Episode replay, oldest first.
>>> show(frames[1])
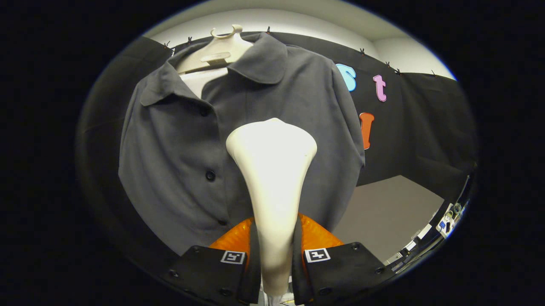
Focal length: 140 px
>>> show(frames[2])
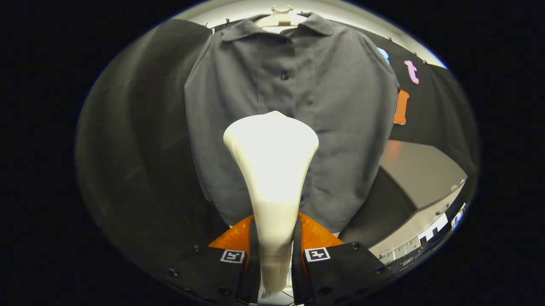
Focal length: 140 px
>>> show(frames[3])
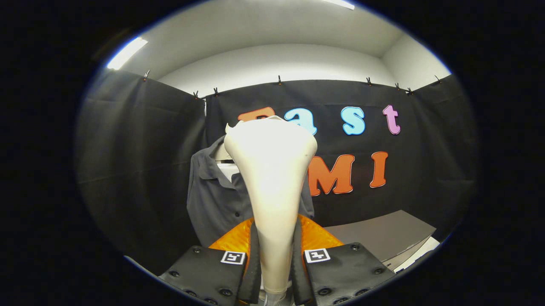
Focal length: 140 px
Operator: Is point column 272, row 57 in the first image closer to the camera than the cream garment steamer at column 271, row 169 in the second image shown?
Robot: No.
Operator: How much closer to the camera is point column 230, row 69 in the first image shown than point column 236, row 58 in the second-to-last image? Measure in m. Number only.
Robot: 0.08
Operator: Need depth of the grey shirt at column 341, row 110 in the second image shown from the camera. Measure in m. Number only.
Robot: 0.25
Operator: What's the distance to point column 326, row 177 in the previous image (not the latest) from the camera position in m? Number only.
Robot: 0.30
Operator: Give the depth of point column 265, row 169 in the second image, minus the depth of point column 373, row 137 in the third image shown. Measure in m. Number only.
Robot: -0.75
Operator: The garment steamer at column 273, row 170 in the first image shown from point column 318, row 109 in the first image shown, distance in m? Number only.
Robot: 0.14
